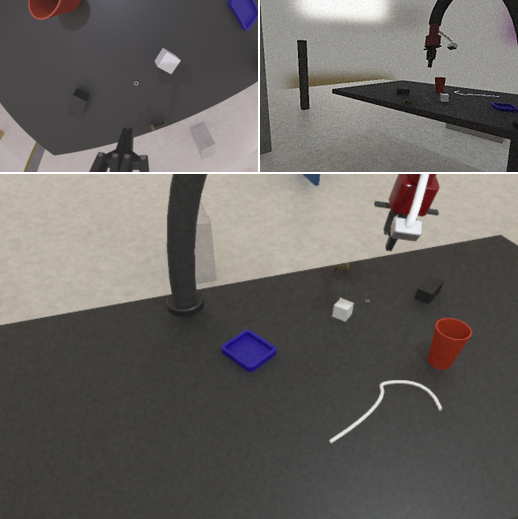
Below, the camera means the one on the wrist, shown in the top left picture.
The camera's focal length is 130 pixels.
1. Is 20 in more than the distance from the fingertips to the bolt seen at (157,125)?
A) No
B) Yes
B) Yes
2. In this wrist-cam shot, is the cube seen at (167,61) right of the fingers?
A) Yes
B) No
A) Yes
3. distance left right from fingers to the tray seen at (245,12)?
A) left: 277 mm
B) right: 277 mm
B) right: 277 mm
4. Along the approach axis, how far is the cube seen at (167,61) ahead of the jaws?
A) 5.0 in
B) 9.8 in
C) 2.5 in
A) 5.0 in
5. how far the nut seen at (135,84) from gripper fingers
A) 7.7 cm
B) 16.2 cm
B) 16.2 cm
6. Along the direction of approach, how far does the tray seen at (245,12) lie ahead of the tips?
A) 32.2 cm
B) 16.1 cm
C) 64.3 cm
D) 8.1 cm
B) 16.1 cm
